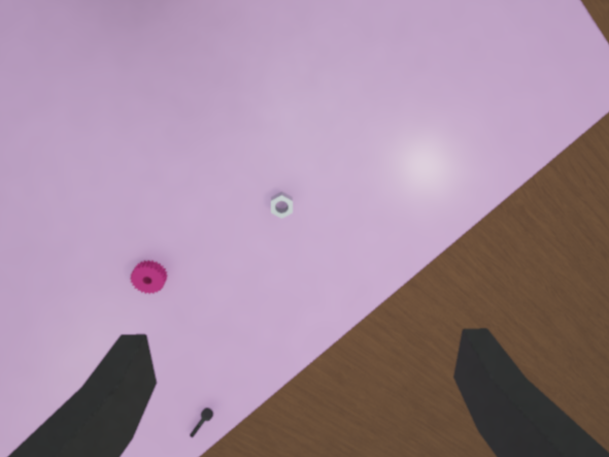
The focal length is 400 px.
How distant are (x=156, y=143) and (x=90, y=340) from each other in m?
0.233

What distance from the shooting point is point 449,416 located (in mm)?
1856

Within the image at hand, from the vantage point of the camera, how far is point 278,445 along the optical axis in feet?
6.207

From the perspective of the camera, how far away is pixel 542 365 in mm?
1733

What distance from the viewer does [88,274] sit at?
38.9 cm

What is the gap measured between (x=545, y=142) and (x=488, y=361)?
0.973 feet

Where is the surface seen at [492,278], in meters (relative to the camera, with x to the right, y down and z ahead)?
(0.711, 0.187, 1.508)

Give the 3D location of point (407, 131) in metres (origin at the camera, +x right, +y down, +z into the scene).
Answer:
(0.088, -0.083, 0.338)

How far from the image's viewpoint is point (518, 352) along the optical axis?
1.690 m

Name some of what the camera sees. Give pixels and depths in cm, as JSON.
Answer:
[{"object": "gear", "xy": [148, 276], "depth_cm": 38.0}, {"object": "bolt", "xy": [204, 416], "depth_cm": 46.8}, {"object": "nut", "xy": [281, 211], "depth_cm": 36.0}]

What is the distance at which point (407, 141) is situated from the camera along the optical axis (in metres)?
0.342

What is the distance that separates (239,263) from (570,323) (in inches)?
68.08

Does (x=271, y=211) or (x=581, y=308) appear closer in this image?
(x=271, y=211)

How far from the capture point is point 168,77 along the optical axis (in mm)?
311

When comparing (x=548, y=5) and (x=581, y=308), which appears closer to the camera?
(x=548, y=5)

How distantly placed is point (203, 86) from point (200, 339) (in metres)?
0.261

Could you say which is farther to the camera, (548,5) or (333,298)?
(333,298)

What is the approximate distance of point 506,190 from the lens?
1.205 ft
